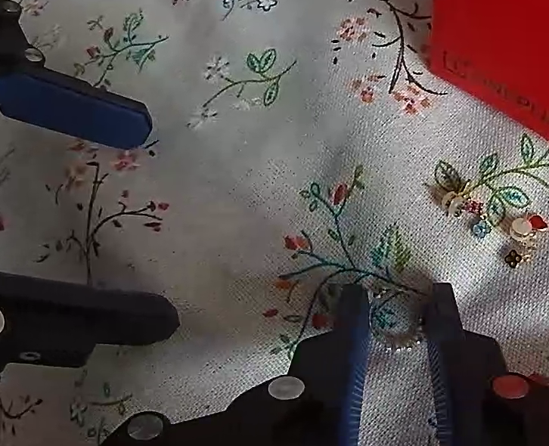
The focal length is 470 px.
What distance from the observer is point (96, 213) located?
14.6 cm

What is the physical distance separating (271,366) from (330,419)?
0.039m

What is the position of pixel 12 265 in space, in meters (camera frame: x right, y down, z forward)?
(-0.099, 0.017, 0.153)

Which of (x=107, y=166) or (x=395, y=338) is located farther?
(x=107, y=166)

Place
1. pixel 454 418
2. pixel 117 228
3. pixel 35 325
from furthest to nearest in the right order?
pixel 117 228 → pixel 35 325 → pixel 454 418

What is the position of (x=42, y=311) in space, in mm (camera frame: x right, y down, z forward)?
(-52, 20, 92)

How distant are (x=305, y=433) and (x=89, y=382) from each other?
0.260 feet

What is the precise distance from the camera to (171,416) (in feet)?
0.372

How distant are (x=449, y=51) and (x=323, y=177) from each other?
5.1cm

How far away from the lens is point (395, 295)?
0.115 m

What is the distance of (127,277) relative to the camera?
0.134 metres

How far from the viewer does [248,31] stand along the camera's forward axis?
0.528 feet

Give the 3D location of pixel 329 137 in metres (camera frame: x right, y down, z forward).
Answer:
(0.016, -0.025, 0.136)

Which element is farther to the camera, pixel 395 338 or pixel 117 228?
pixel 117 228

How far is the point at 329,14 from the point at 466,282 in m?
0.102

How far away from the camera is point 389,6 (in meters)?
0.144

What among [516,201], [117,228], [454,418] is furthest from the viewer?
[117,228]

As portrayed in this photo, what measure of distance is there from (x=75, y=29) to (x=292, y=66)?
0.114 meters

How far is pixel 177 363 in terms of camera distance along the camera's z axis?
0.390 feet

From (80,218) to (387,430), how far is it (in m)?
0.113

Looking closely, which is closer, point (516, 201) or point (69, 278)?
point (516, 201)

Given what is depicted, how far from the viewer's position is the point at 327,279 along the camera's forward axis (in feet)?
0.399

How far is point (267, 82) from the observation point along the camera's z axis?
0.150 metres
